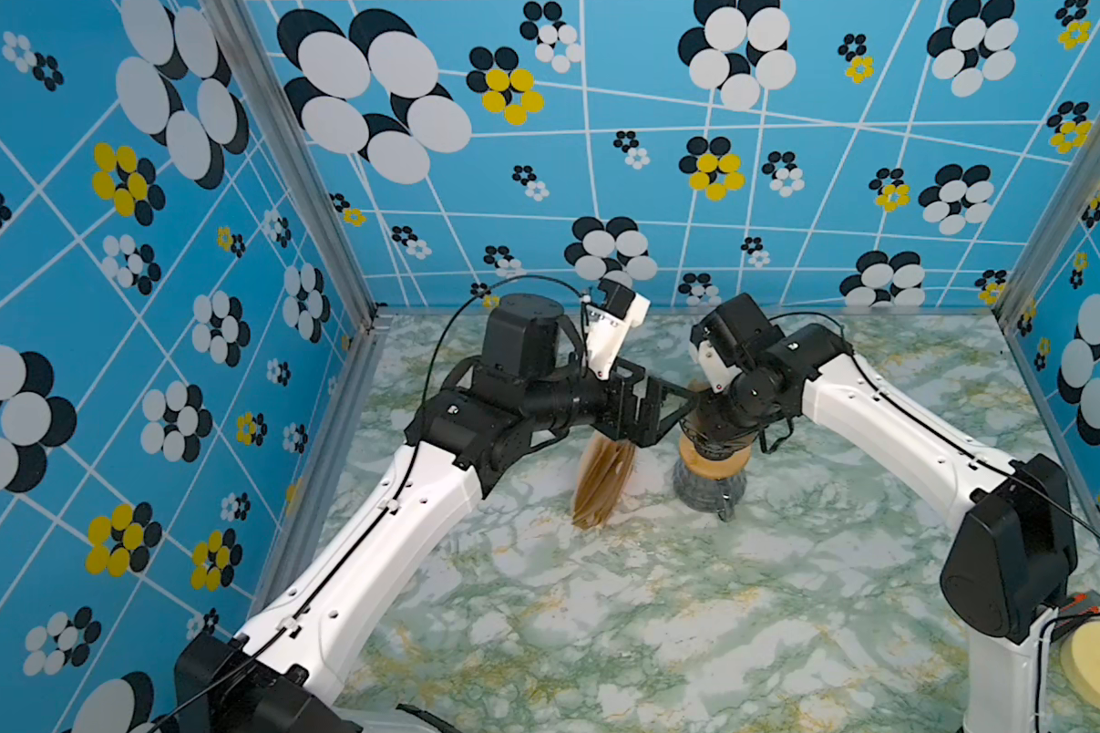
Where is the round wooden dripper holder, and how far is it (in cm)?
(714, 469), 90.4 cm
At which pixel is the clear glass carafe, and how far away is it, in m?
(722, 496), 0.901 m
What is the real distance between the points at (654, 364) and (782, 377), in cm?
53.1
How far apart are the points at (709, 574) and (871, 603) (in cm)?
21.7
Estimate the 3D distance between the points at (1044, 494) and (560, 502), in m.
0.653
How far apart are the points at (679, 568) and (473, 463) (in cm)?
49.3
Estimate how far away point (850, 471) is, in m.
1.018
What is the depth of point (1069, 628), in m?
0.851
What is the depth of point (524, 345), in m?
0.556
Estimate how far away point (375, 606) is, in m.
0.462
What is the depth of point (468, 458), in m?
0.511
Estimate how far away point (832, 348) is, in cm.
63.5
